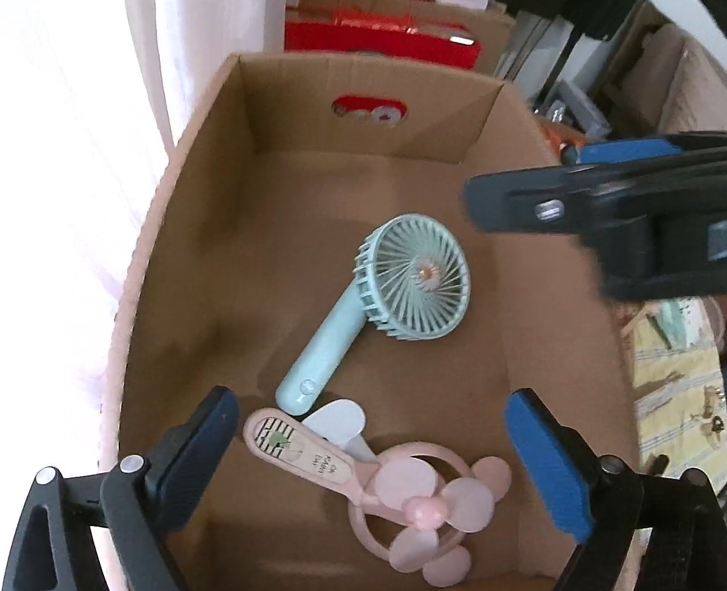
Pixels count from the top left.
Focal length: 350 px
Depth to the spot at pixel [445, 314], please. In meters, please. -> 0.220 m
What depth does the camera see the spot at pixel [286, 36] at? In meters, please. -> 0.361 m
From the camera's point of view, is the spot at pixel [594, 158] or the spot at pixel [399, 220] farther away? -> the spot at pixel [399, 220]
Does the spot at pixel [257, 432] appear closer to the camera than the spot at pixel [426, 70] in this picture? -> yep
